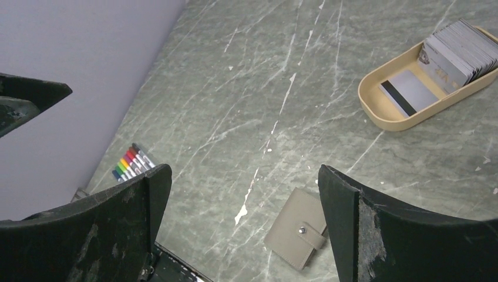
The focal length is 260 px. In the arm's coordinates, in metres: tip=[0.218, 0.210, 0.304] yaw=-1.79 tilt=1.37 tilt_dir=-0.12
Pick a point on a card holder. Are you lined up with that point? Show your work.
Card holder: at (295, 238)
Going straight down, the gripper lands at: (337, 232)
Gap right in the image ≈ -0.061 m
Gap up in the image ≈ -0.007 m
Image right, in the arm's axes = (cos(yaw), sin(yaw)) = (cos(-1.79), sin(-1.79)) = (-0.217, -0.976)
Image up, in the arm's axes = (-sin(yaw), cos(yaw)) = (0.976, -0.217)
Move = gap right * image right + gap up * image up = -0.061 * (-0.217, -0.976) + (-0.007) * (0.976, -0.217) = (0.006, 0.061) m
New position = tip + move = (0.218, 0.210) + (0.006, 0.061) = (0.224, 0.271) m
Length of the move = sqrt(0.006^2 + 0.061^2) = 0.061 m
Lined up (within 0.02 m)? 0.061 >= 0.02, so no
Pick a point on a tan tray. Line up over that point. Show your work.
Tan tray: at (386, 117)
Going straight down, the gripper lands at: (337, 232)
Gap right in the image ≈ 0.106 m
Gap up in the image ≈ 0.169 m
Image right, in the arm's axes = (cos(yaw), sin(yaw)) = (cos(-1.79), sin(-1.79)) = (-0.217, -0.976)
Image up, in the arm's axes = (-sin(yaw), cos(yaw)) = (0.976, -0.217)
Move = gap right * image right + gap up * image up = 0.106 * (-0.217, -0.976) + 0.169 * (0.976, -0.217) = (0.142, -0.140) m
New position = tip + move = (0.218, 0.210) + (0.142, -0.140) = (0.360, 0.070) m
Length of the move = sqrt(0.142^2 + (-0.140)^2) = 0.199 m
Lined up before moving (within 0.02 m)? 0.199 >= 0.02, so no
